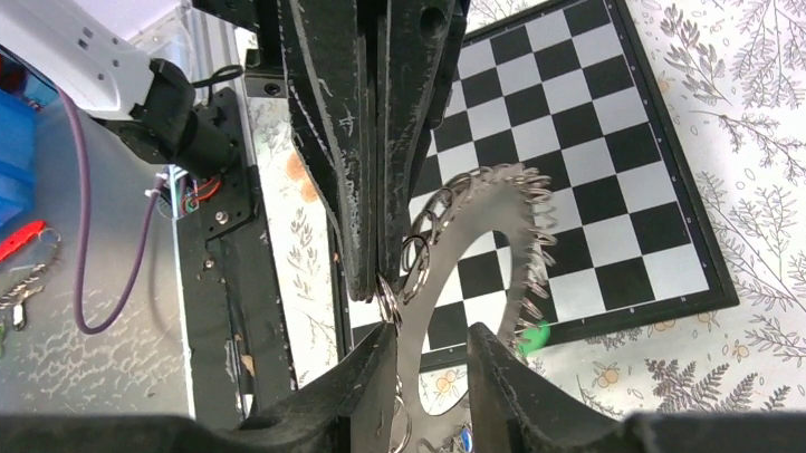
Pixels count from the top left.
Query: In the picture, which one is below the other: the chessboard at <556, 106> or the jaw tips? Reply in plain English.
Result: The jaw tips appear below the chessboard at <556, 106> in the picture.
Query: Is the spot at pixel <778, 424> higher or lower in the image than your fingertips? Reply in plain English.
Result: The spot at pixel <778, 424> is lower in the image.
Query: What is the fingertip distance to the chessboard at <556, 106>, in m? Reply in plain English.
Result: The distance separating the chessboard at <556, 106> from the fingertips is 0.333 metres.
